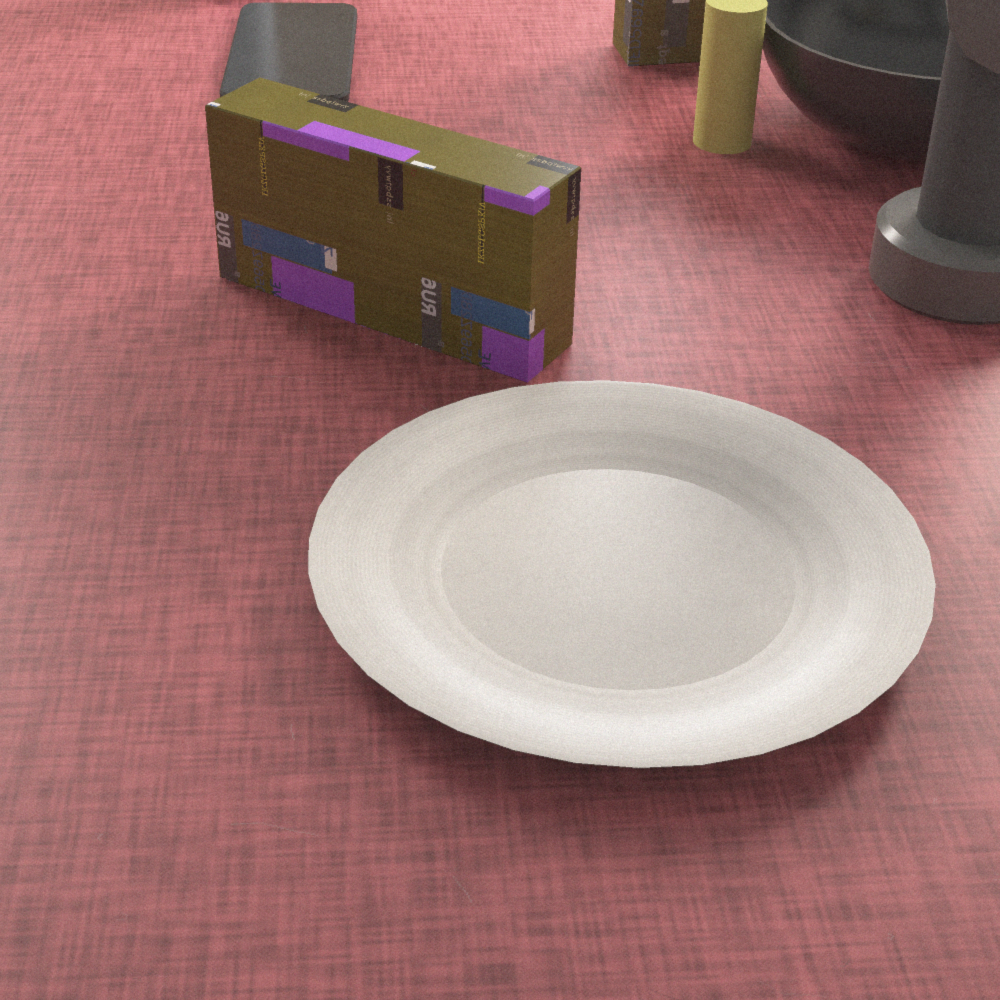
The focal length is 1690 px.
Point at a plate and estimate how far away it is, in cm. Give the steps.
Location: (621, 573)
Opposite edges: (309, 548), (933, 598)
Apparent size = sqrt((933 - 309)^2 + (598 - 548)^2) = 626 px
True size: about 23.4 cm
Depth = focal length * true size / apparent size = 1690 * 23.4 / 626 = 63.2 cm
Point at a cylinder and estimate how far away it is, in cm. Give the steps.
Location: (729, 75)
Opposite edges: (699, 73), (758, 78)
Apparent size = sqrt((758 - 699)^2 + (78 - 73)^2) = 59 px
True size: about 3.4 cm
Depth = focal length * true size / apparent size = 1690 * 3.4 / 59 = 97.4 cm
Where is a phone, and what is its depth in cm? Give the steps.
Location: (294, 47)
Opposite edges: (231, 47), (353, 52)
Apparent size = sqrt((353 - 231)^2 + (52 - 47)^2) = 122 px
True size: about 7.8 cm
Depth = focal length * true size / apparent size = 1690 * 7.8 / 122 = 108.0 cm
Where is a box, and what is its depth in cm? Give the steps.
Location: (396, 225)
Opposite edges: (211, 179), (575, 280)
Apparent size = sqrt((575 - 211)^2 + (280 - 179)^2) = 378 px
True size: about 18.5 cm
Depth = focal length * true size / apparent size = 1690 * 18.5 / 378 = 82.7 cm
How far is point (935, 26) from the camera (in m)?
1.05
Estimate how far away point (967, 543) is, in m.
0.68
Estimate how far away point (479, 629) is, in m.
0.63
